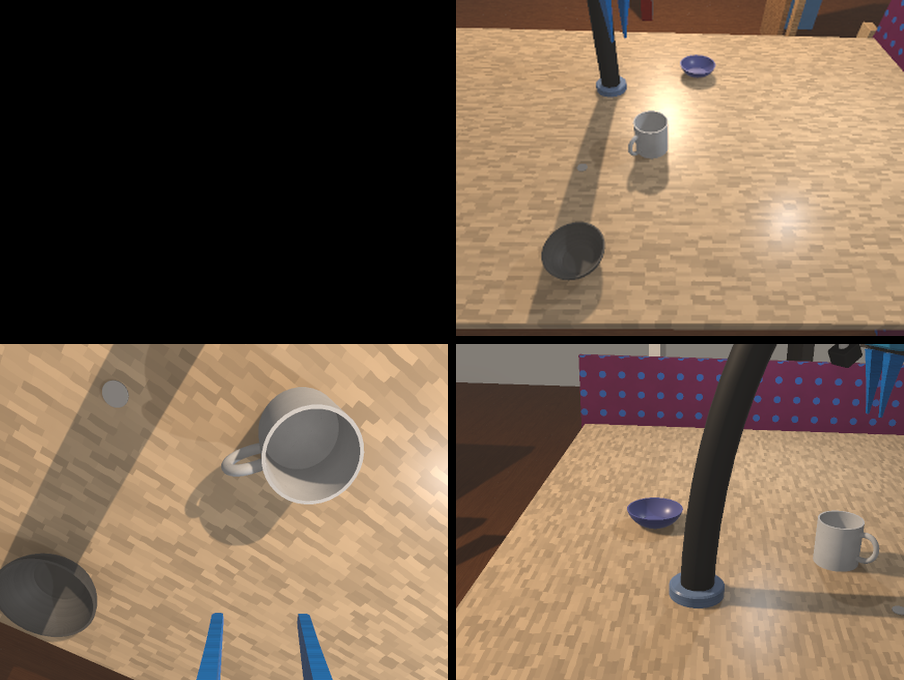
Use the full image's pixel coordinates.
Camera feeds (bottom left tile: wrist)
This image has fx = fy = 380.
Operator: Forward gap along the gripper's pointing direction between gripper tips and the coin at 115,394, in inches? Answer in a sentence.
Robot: The approach depth from the fingertips to the coin at 115,394 is about 11.1 in.
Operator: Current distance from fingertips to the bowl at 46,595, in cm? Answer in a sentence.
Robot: The distance from the fingertips to the bowl at 46,595 is 42.5 cm.
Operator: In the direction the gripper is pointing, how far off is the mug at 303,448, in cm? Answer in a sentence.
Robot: The forward offset of the mug at 303,448 from the gripper's fingertips along the gripper's pointing direction is 27.8 cm.
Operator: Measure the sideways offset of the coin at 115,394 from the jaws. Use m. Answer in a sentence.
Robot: The TCP must translate sideways to align with the coin at 115,394, by 0.125 m to the left.
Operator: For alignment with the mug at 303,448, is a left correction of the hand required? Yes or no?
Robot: No.
